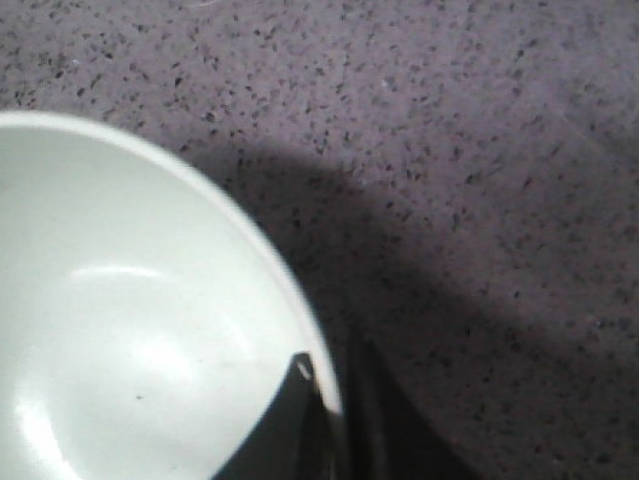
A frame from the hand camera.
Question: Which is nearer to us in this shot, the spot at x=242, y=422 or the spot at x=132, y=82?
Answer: the spot at x=242, y=422

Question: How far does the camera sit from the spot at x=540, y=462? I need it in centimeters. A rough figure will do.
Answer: 15 centimetres

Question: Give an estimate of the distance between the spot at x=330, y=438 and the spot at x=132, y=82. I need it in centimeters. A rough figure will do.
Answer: 14 centimetres

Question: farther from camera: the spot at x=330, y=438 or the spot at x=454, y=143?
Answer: the spot at x=454, y=143

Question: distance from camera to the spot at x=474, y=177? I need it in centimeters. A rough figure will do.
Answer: 17 centimetres

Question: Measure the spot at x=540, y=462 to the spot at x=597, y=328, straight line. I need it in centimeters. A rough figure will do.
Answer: 4 centimetres

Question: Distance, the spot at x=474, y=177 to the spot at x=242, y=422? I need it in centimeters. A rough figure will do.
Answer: 9 centimetres

